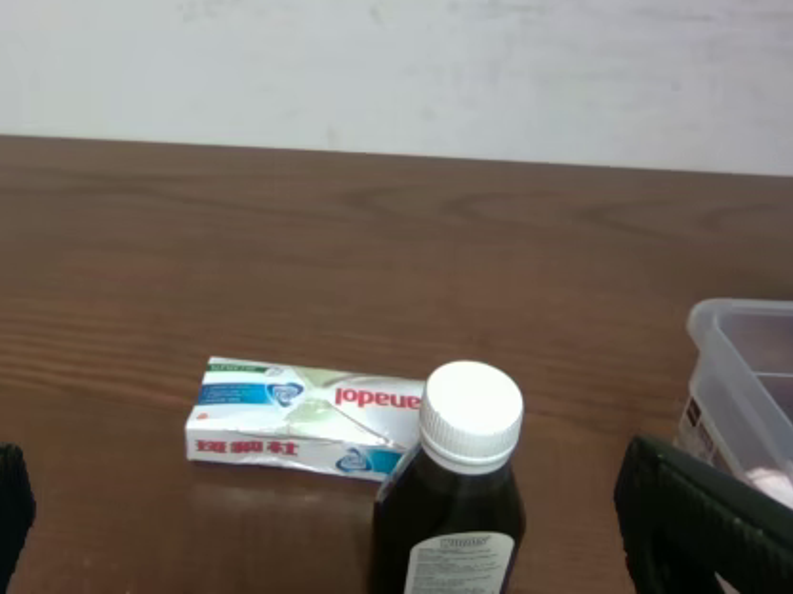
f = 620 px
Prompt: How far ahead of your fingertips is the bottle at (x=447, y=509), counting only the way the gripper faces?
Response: 66mm

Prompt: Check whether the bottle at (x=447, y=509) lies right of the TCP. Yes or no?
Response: yes

